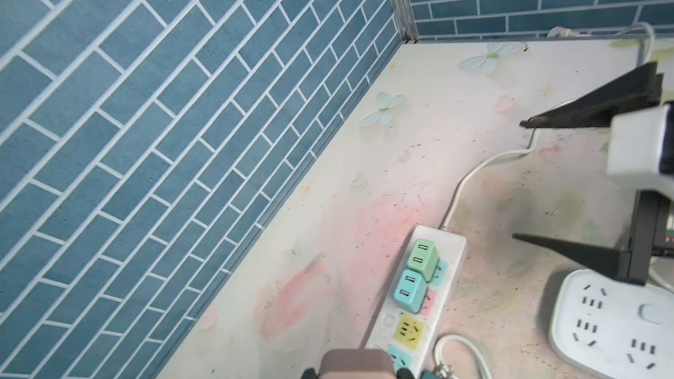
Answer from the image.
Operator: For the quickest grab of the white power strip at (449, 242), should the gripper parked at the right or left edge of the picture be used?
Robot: Right.
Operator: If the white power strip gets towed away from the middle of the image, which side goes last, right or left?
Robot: Left.
